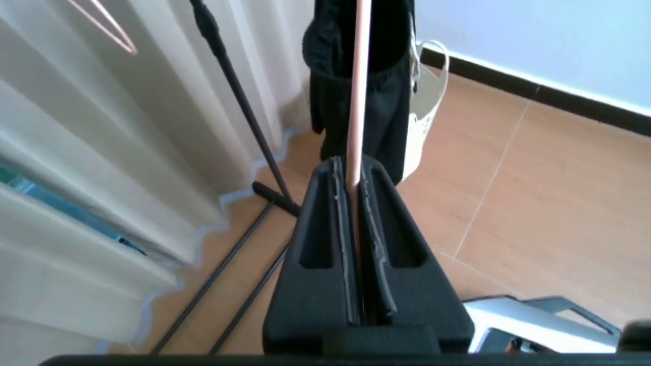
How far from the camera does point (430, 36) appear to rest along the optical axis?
1.52 m

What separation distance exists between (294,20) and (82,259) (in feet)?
3.19

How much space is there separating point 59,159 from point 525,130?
155.8 centimetres

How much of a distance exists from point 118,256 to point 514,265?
1.22m

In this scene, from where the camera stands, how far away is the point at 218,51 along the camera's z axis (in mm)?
647

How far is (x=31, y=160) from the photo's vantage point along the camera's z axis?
0.67m

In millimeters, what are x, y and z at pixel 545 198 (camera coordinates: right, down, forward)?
(817, 52, 1196)

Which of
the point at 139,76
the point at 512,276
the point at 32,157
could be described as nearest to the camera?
the point at 32,157

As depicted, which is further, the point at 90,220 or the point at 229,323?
the point at 229,323

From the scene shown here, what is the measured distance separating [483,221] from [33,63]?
4.278ft

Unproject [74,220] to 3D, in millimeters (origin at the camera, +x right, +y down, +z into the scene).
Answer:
(-591, 86, 797)

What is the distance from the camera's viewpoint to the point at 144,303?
1.16 meters

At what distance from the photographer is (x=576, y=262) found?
3.485ft

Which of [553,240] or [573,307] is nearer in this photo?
[573,307]

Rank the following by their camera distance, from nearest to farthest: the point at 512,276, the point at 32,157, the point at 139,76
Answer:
1. the point at 32,157
2. the point at 139,76
3. the point at 512,276

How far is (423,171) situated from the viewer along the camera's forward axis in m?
1.32

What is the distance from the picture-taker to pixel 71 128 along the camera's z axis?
73.4 cm

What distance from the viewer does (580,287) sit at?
3.356ft

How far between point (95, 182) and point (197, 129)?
32.1 cm

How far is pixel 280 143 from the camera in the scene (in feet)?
4.58

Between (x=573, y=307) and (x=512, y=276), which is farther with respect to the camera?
(x=512, y=276)

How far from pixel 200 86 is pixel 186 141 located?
0.18m

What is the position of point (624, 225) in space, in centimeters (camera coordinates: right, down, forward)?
(102.0, 13.7, 110.5)
